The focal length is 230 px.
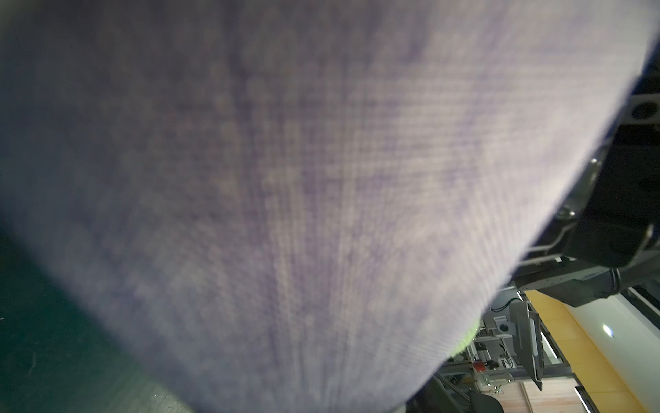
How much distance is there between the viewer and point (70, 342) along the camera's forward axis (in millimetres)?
180

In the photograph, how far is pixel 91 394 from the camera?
18.1 centimetres

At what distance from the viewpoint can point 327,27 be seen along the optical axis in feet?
0.191

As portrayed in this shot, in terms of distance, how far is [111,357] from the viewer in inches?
7.76

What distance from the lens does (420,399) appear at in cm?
7.0

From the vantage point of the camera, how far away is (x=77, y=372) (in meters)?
0.178

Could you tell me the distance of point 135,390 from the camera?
203 millimetres

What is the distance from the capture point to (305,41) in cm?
5.9

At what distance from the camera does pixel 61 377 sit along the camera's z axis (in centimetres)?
17.1
